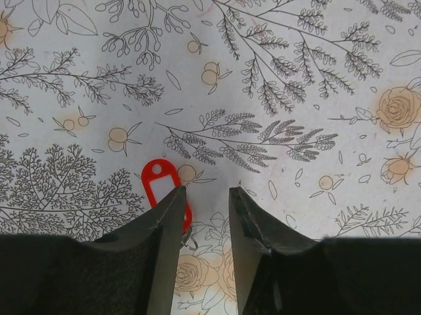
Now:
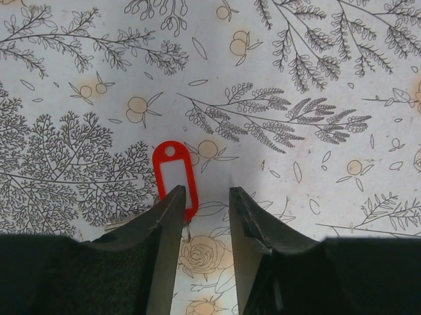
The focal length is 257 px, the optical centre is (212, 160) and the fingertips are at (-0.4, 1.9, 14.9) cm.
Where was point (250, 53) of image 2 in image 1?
[221, 82]
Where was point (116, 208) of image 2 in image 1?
[103, 233]
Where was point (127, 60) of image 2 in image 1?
[106, 94]
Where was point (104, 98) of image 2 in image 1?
[86, 130]
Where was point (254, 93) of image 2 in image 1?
[227, 118]
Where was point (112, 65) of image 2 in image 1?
[93, 99]
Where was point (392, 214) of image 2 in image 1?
[364, 224]
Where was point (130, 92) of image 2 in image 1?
[111, 124]
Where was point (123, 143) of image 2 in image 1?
[107, 171]
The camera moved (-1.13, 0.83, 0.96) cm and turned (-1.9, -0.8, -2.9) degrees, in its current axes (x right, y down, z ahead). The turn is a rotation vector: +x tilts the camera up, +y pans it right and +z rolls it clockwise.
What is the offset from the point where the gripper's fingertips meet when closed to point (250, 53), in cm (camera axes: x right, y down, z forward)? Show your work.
Match in image 1: (221, 82)
Lens distortion: small
With the camera's turn undone = (221, 82) rotated by (1.9, 0.8, 2.9) degrees = (229, 73)
Parallax in x = 229 - 250 = -21 px
Pixels from centre = 229 - 212 = 17 px
Depth = (focal length · move right - pixels from centre · move ahead) / parallax = (257 · (-1.13) - 17 · 0.96) / (-21) = (-290.41 - 16.32) / (-21) = -306.73 / (-21) = 14.6 cm
Right of the camera = (x - centre x) · depth / focal length = (250 - 212) · 14.6 / 257 = 2.2 cm
Down from the camera = (y - centre y) · depth / focal length = (53 - 160) · 14.6 / 257 = -6.1 cm
From the fingertips = (right, down, depth) - fingertips = (2.2, -6.1, 14.6) - (-0.4, 1.9, 14.9) = (2.6, -8.0, -0.3) cm
Between the fingers? no
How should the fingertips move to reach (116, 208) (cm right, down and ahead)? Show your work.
Match in image 1: (103, 233)
Lens distortion: small, but the point shifts too little to triangulate reliably
Depth ≈ 15.5 cm
Right of the camera = (x - centre x) · depth / focal length = (116 - 212) · 15.5 / 257 = -5.8 cm
Down from the camera = (y - centre y) · depth / focal length = (208 - 160) · 15.5 / 257 = 2.9 cm
From the fingertips = (right, down, depth) - fingertips = (-5.8, 2.9, 15.5) - (-0.4, 1.9, 14.9) = (-5.4, 1.0, 0.6) cm
Between the fingers? no
